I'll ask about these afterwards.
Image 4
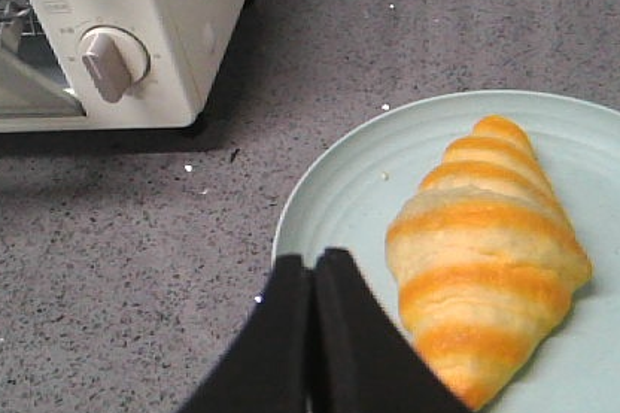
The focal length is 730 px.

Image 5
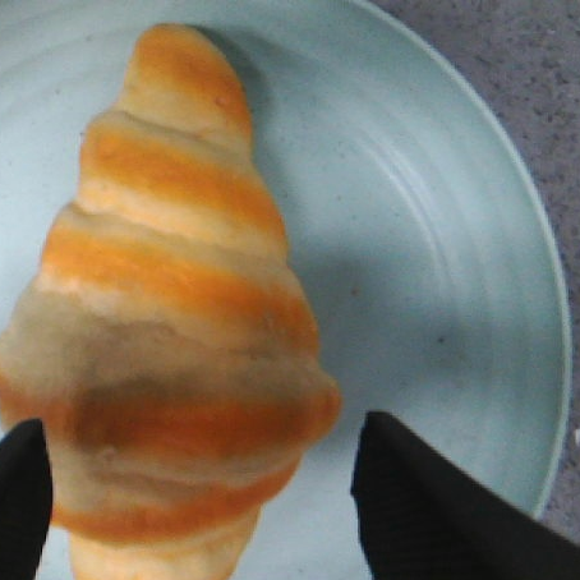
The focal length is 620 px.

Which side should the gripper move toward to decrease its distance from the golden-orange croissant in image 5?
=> Left
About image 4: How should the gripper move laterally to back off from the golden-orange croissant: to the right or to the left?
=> Left
